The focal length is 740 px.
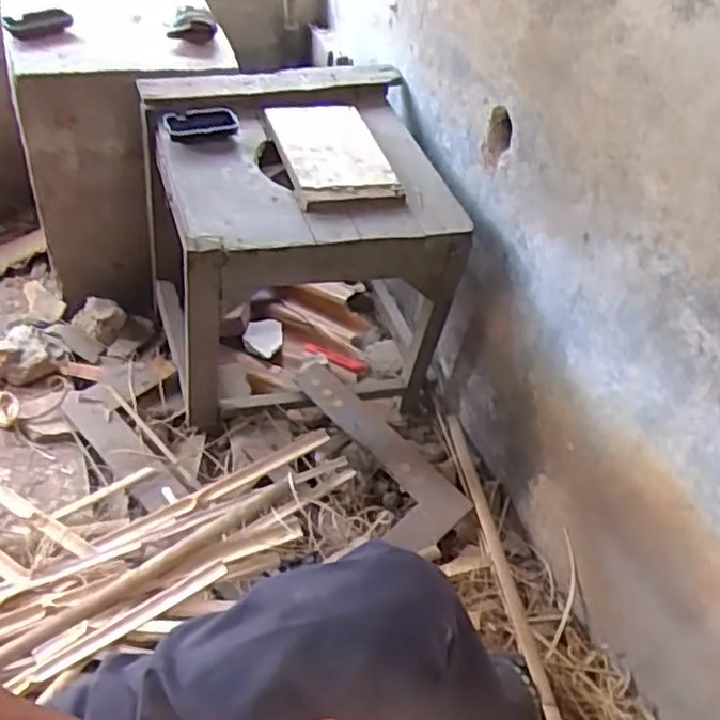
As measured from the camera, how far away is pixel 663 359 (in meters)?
0.862

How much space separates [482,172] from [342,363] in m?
0.483

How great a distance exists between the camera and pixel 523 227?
1.066 metres

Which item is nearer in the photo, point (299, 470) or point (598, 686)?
point (598, 686)

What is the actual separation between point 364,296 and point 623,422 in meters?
0.780

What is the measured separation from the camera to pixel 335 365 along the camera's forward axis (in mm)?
1443

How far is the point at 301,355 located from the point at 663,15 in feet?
2.921

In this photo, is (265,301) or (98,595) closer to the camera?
(98,595)

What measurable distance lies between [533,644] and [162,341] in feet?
2.841

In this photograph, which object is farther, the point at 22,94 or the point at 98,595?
the point at 22,94

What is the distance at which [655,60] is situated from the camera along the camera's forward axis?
784mm

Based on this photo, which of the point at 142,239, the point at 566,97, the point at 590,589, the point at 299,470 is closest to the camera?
the point at 566,97

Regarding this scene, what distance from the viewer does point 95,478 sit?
3.872 feet

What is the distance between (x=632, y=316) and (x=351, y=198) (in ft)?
1.437

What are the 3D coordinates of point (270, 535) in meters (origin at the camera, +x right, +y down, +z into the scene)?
(-0.124, 0.244, 1.033)

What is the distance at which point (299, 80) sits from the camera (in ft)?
4.022

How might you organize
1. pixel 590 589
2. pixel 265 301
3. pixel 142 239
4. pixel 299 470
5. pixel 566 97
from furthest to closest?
pixel 265 301 → pixel 142 239 → pixel 299 470 → pixel 590 589 → pixel 566 97

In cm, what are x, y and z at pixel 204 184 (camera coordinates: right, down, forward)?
(-23.4, -26.4, 111.8)

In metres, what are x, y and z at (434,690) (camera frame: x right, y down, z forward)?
(0.099, 0.441, 0.992)

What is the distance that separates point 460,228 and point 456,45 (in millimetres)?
301

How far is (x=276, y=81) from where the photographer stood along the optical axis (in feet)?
3.996

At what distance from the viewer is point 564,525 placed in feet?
3.720

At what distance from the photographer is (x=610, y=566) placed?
1036 millimetres
